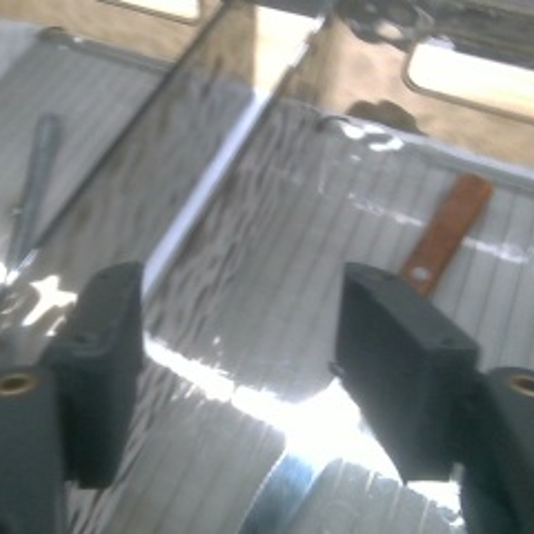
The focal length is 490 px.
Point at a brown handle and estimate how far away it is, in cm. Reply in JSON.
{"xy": [448, 234], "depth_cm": 21.1}
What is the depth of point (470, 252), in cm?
21.6
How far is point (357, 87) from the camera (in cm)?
24.0
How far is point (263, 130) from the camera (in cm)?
17.0
